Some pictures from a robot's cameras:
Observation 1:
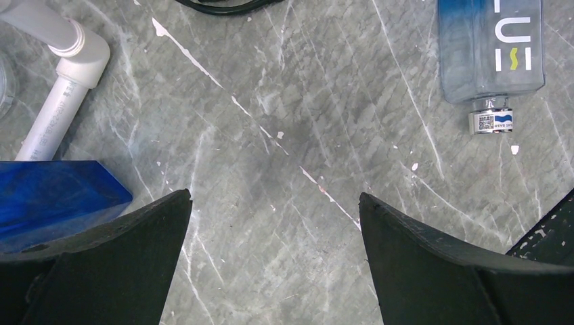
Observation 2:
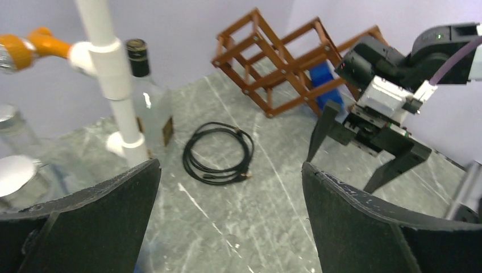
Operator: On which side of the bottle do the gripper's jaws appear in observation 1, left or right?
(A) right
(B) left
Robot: (B)
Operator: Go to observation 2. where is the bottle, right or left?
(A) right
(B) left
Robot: (B)
